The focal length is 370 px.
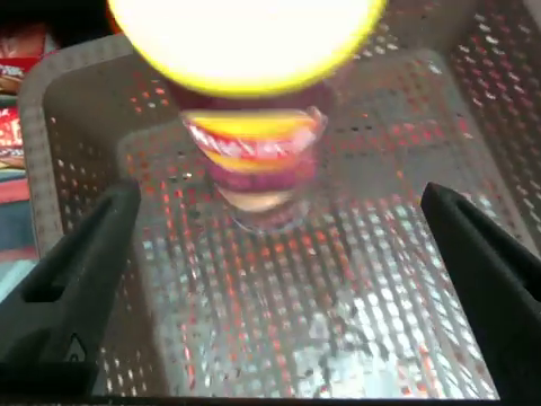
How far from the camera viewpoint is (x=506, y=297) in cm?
8.7

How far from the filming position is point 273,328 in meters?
0.288

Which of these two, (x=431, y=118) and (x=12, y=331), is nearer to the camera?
(x=12, y=331)

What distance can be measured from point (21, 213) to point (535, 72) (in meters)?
1.156

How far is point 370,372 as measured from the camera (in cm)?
28.2

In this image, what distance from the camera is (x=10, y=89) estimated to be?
23.21 inches

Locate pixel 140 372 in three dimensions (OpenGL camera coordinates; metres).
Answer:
(-0.092, -0.120, -0.258)

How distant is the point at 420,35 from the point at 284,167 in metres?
0.214

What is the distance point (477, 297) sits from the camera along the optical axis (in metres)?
0.098

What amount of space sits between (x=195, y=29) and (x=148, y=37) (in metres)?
0.014

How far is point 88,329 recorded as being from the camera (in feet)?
0.276

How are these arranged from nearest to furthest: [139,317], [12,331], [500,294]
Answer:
[12,331] → [500,294] → [139,317]

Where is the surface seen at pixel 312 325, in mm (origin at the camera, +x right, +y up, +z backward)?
(32, -95, -289)

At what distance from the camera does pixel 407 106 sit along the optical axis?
323 mm

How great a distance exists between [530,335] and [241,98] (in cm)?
9.3

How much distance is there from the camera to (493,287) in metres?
0.092

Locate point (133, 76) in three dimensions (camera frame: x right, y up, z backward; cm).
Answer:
(-10.2, 9.4, -27.3)

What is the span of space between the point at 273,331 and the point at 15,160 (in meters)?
0.495

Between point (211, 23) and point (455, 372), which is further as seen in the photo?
point (455, 372)

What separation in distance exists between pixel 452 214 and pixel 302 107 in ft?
0.192

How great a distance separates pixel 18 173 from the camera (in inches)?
23.31

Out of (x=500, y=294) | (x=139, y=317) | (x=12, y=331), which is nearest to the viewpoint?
(x=12, y=331)

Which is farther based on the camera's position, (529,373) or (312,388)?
(312,388)
